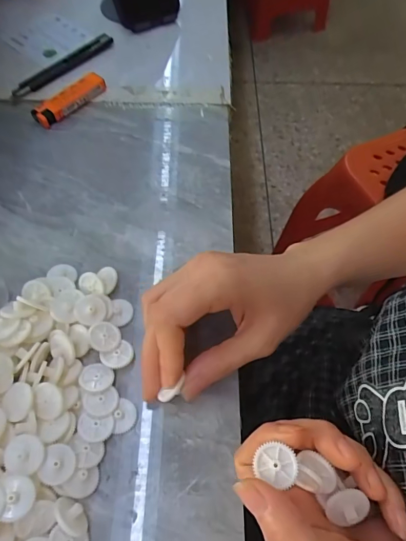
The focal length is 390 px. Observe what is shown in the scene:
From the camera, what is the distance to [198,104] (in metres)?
0.417

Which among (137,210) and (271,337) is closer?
(271,337)

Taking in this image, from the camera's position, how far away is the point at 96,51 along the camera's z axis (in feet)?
1.490

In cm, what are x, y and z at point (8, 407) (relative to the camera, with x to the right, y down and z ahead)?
(-11.6, 8.2, 23.6)

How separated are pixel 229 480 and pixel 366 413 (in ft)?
0.301

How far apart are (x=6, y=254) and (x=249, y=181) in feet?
3.893

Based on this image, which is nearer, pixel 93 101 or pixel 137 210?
pixel 137 210

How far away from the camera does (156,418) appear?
255 millimetres

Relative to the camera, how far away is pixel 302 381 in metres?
0.392

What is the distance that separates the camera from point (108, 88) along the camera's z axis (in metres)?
0.423

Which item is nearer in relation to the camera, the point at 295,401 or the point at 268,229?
the point at 295,401

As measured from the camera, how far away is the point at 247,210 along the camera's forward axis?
4.362ft

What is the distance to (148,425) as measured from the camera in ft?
0.828

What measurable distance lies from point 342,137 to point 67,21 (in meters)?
1.307

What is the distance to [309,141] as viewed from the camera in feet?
5.097

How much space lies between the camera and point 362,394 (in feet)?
0.796

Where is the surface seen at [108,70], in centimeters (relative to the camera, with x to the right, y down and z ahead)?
(-10.7, -22.6, 44.4)

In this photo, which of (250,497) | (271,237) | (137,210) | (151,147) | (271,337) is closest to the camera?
(250,497)

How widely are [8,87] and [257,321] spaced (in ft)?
1.232

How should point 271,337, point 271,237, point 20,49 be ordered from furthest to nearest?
1. point 271,237
2. point 20,49
3. point 271,337

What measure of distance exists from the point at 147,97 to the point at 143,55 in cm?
9.4

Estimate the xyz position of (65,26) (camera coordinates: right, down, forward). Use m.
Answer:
(-0.168, -0.299, 0.483)

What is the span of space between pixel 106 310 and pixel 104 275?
28 mm
